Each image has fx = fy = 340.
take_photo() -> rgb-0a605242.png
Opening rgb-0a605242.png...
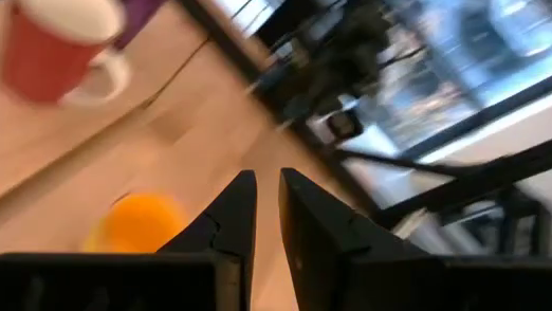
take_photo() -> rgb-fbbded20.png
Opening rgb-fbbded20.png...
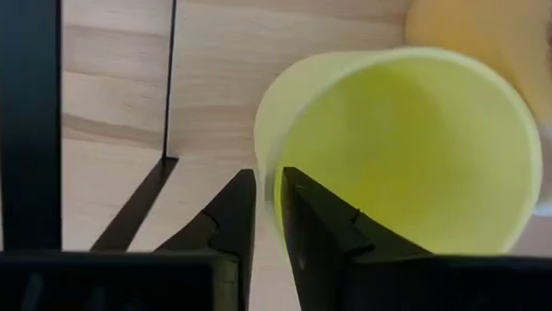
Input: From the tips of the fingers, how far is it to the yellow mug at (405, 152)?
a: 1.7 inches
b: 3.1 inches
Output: b
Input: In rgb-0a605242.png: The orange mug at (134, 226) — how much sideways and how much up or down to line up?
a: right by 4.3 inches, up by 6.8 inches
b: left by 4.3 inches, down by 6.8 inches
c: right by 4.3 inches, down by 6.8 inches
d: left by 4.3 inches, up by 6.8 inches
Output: b
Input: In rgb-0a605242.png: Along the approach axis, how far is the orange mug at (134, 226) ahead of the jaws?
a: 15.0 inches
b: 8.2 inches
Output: b
